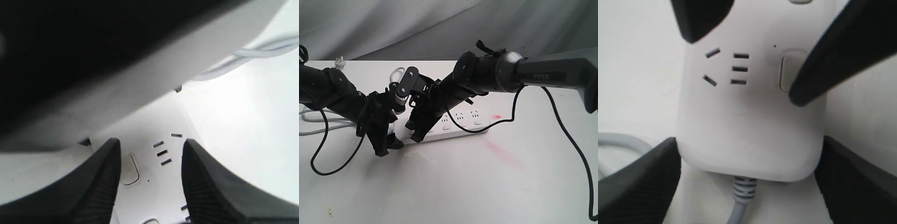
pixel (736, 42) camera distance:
0.11 m
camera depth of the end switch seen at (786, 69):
0.10 m
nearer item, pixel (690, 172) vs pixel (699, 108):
Pixel (699, 108)
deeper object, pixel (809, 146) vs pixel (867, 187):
Pixel (809, 146)
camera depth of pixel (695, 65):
0.11 m
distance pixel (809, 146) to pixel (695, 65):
0.06 m
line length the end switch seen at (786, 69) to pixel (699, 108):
0.04 m
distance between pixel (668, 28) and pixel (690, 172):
0.09 m
